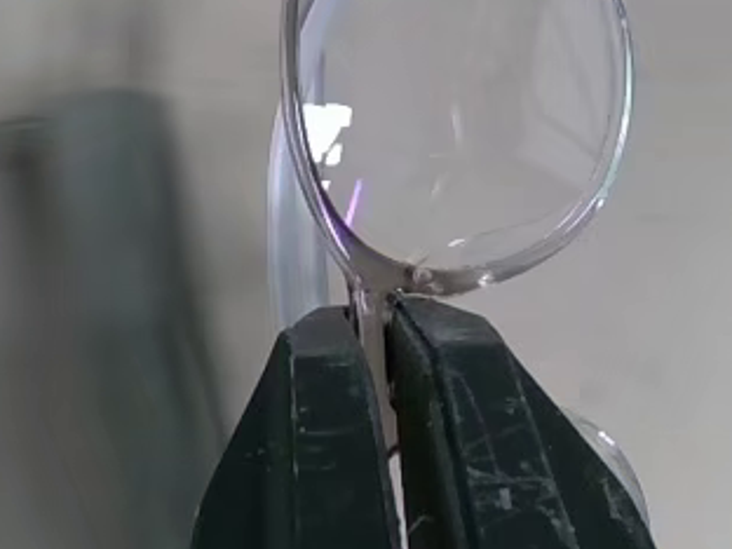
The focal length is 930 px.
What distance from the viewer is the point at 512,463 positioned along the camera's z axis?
71 millimetres

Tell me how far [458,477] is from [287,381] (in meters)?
0.02

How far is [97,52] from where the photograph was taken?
0.15m

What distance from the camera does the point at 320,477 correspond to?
6.9cm

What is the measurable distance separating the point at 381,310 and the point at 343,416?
3.2 centimetres

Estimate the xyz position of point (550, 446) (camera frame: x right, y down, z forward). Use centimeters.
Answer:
(1.4, 1.3, 7.3)

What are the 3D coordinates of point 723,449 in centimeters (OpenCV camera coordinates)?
(5.8, 2.9, 15.8)

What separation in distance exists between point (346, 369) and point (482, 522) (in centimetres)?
2.0

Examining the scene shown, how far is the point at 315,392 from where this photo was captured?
7.8 cm

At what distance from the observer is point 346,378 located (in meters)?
0.08

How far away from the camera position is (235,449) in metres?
0.07

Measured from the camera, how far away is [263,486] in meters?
0.07

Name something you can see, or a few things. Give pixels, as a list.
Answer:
- glasses (456, 87)

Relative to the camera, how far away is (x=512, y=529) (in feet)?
0.22
